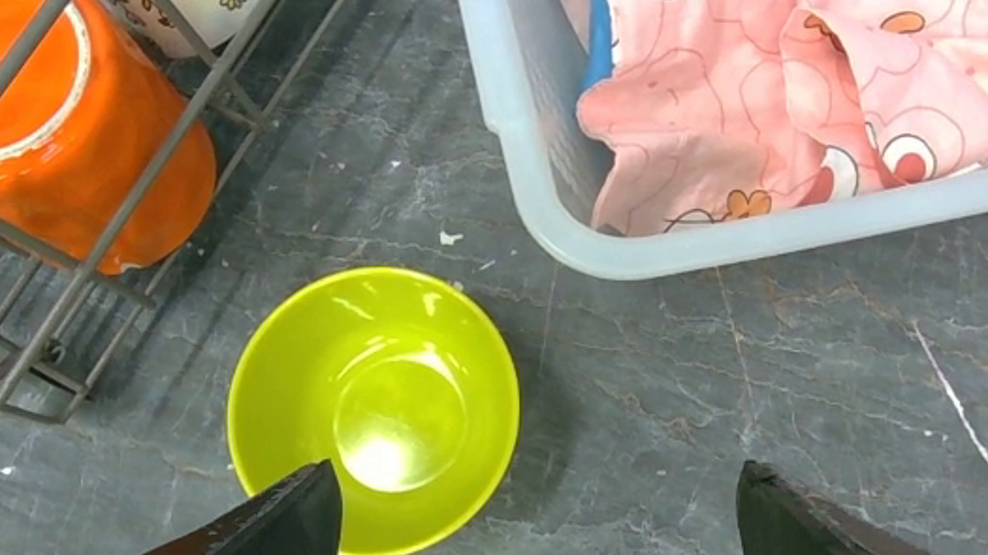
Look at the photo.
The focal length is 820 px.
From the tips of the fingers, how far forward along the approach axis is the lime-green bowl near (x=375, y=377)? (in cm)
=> 14.6
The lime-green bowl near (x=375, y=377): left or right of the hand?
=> left
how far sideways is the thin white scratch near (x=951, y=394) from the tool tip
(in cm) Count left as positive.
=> -17.6
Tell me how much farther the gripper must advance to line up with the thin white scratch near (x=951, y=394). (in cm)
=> 13.6
